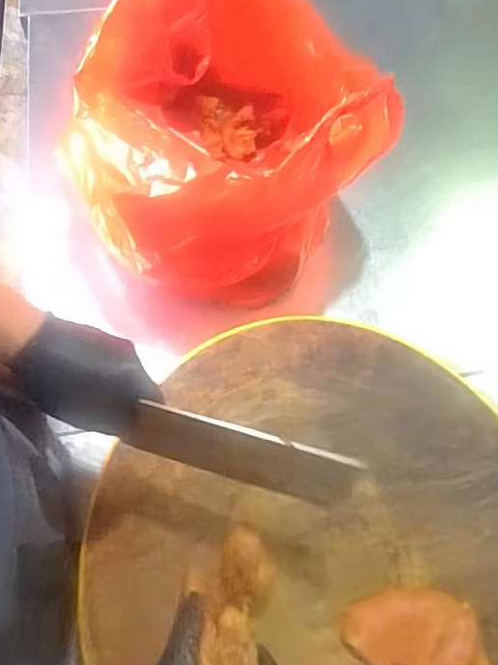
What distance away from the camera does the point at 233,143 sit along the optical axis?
82.3cm

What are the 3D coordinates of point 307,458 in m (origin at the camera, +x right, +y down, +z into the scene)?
(0.043, 0.094, 0.462)

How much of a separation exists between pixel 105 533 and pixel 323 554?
0.214m

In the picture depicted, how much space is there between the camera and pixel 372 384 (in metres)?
0.651

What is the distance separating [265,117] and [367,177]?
0.632ft

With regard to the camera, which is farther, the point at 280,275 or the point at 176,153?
the point at 280,275

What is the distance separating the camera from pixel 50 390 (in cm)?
42.6

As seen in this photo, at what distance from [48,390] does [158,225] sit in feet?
0.757

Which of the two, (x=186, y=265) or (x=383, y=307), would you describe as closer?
(x=186, y=265)

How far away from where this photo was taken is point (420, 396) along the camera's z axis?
2.130 feet

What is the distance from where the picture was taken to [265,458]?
1.562 feet

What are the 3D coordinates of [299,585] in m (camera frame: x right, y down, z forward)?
(0.043, 0.229, 0.571)

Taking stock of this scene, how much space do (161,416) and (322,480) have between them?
14.5 cm

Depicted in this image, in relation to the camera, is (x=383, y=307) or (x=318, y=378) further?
(x=383, y=307)

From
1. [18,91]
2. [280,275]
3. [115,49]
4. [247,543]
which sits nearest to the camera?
[247,543]

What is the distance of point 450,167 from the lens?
895 millimetres

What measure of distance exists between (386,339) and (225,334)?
190 mm

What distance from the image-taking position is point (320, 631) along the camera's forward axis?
0.559 m

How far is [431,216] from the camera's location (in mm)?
862

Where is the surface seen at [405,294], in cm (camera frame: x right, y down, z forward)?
(21.9, -6.1, 79.8)

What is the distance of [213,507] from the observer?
58.2cm

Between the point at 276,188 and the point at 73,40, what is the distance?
0.651 meters

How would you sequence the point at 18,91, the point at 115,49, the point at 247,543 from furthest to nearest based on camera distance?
the point at 18,91 → the point at 115,49 → the point at 247,543
